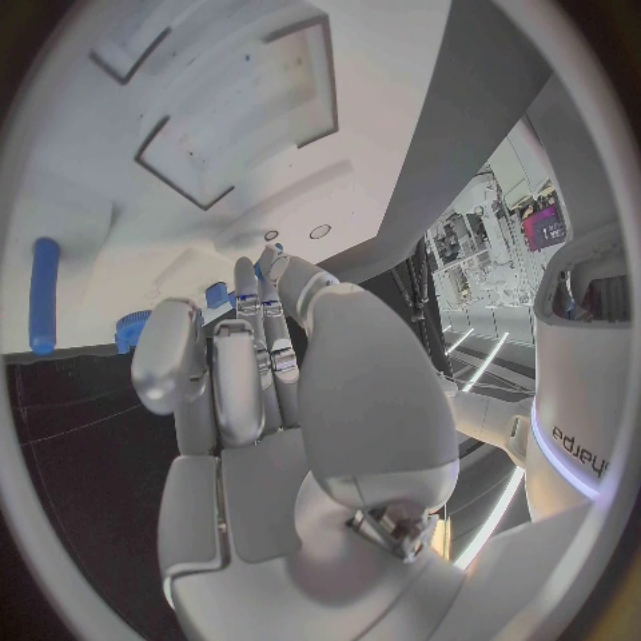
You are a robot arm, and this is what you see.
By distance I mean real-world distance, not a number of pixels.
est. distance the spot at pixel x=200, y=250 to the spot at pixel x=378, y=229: 218mm
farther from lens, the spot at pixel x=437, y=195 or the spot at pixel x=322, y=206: the spot at pixel x=437, y=195
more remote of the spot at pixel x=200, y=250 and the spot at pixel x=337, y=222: the spot at pixel x=337, y=222
